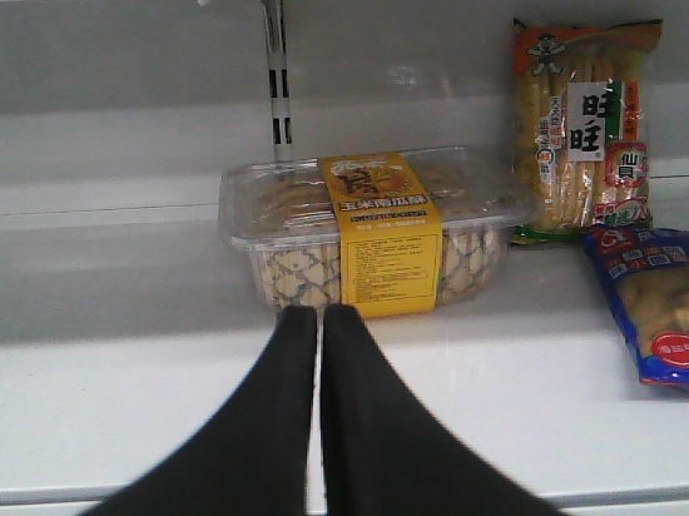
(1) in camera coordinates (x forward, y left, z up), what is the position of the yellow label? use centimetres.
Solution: (47.5, -5.0, -1.8)
